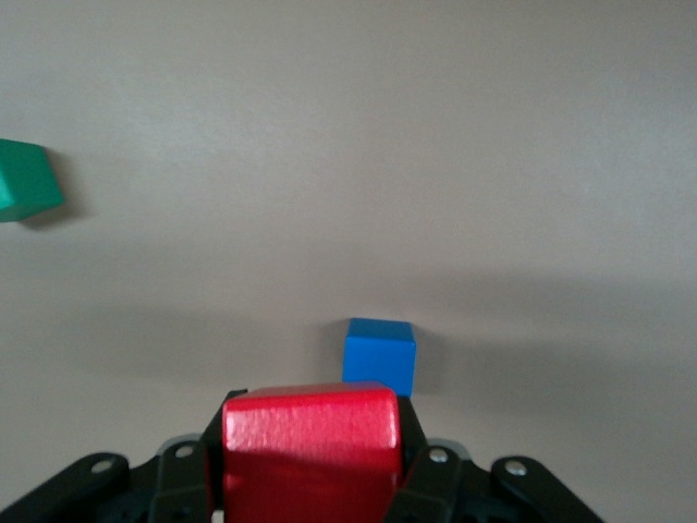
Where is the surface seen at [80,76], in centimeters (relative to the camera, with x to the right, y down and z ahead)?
(-20.9, -14.4, 32.2)

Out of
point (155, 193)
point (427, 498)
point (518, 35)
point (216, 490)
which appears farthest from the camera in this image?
point (155, 193)

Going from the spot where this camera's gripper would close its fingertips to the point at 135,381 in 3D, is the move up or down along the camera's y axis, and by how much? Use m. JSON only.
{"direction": "down", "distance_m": 0.042}

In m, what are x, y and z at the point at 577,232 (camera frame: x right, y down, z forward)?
(0.169, -0.023, 0.312)

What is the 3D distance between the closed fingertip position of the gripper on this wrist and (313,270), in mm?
177

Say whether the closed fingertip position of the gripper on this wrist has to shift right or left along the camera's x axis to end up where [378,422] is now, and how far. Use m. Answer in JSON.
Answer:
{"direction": "right", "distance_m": 0.019}

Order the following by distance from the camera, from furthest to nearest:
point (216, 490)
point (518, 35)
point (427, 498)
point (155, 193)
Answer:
point (155, 193), point (518, 35), point (216, 490), point (427, 498)

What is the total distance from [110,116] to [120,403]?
24.0 centimetres

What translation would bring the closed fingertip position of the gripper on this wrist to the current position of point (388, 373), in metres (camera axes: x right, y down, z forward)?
(0.036, 0.014, 0.119)

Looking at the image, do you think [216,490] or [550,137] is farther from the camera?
[550,137]

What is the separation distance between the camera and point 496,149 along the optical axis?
12.12 inches

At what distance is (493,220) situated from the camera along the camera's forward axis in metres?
0.316

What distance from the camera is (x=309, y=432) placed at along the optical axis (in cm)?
11.9

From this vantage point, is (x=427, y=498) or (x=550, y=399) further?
(x=550, y=399)

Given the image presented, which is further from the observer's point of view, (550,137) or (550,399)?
(550,399)

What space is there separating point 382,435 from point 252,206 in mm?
244

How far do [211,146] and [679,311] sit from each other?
377 millimetres

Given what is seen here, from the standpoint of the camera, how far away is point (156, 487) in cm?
9.9

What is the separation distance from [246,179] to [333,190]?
0.068 m

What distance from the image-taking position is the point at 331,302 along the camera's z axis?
33.5 centimetres

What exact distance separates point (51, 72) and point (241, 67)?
0.494 feet

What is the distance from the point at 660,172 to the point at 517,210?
0.104 m

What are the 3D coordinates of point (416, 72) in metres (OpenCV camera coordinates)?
(0.047, -0.138, 0.304)

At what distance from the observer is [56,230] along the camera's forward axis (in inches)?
13.50

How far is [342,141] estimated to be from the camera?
0.315 meters

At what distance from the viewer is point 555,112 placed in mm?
301

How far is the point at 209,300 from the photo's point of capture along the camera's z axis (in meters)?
0.342
